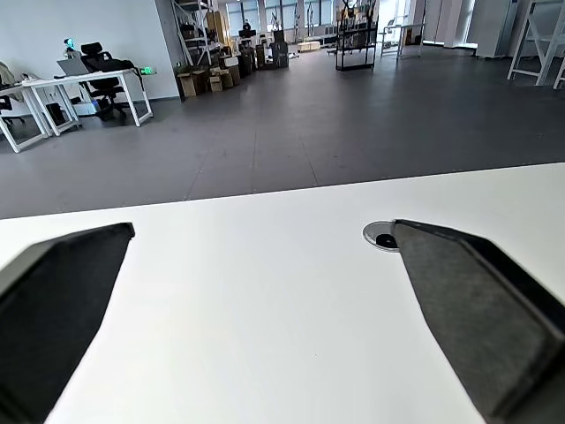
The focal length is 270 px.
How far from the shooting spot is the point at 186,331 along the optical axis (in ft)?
0.894

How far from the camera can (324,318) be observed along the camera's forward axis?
26.6 centimetres

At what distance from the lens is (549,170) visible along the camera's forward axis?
472mm

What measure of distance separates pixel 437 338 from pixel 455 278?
0.019 metres

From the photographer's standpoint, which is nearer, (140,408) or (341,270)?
(140,408)

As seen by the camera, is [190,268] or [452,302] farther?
[190,268]

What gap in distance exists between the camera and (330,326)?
25.8 cm

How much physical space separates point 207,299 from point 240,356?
85mm

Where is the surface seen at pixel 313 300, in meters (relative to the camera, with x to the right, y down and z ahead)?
(0.034, 0.082, 0.286)

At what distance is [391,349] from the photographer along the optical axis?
233 millimetres

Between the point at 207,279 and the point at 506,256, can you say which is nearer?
the point at 506,256

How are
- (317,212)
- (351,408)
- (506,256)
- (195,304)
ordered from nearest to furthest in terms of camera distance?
(506,256) → (351,408) → (195,304) → (317,212)

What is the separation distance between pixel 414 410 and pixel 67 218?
0.588 m

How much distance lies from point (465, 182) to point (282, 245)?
343 mm

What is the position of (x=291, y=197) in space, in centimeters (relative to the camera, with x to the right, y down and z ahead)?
(1.7, -4.9, 48.5)

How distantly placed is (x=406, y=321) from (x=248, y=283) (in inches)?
6.82

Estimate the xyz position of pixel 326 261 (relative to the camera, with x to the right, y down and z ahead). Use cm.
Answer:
(5.6, 4.7, 33.8)

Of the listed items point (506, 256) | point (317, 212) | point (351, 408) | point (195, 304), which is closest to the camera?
point (506, 256)

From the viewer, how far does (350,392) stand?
208 mm

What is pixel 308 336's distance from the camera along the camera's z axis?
25.2 centimetres

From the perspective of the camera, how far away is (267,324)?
10.54 inches

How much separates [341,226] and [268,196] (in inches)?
6.35

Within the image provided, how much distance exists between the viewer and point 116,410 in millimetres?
218
